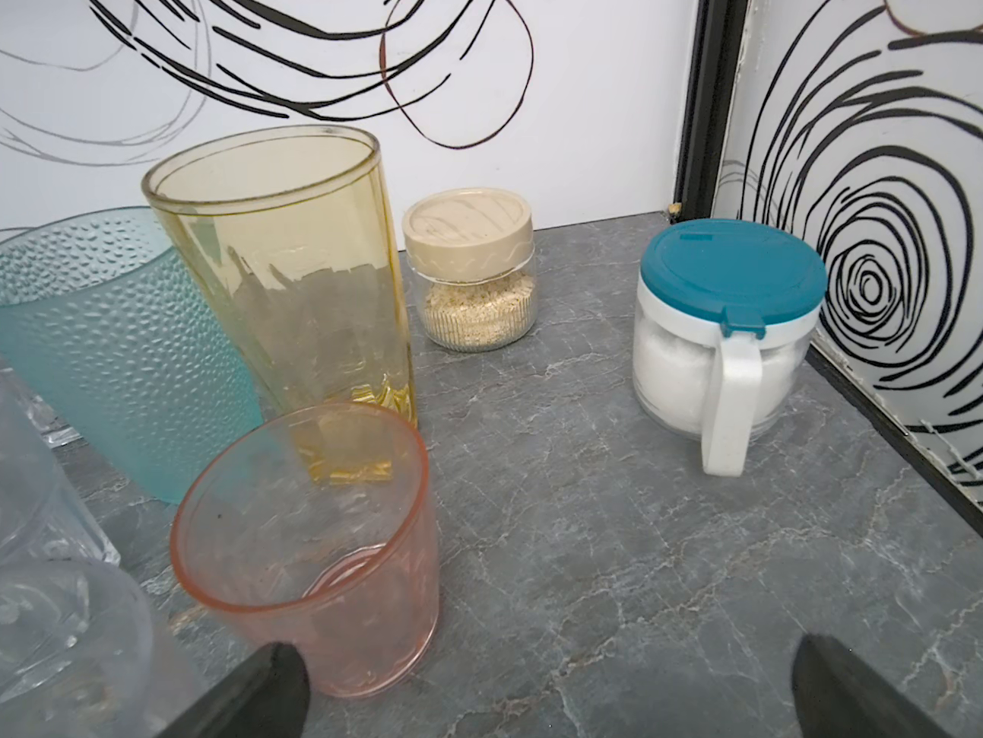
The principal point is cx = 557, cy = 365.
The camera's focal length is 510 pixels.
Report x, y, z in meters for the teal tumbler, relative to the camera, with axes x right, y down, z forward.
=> (-0.162, -0.024, 0.178)
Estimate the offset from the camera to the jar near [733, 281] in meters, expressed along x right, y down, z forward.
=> (0.083, -0.037, 0.226)
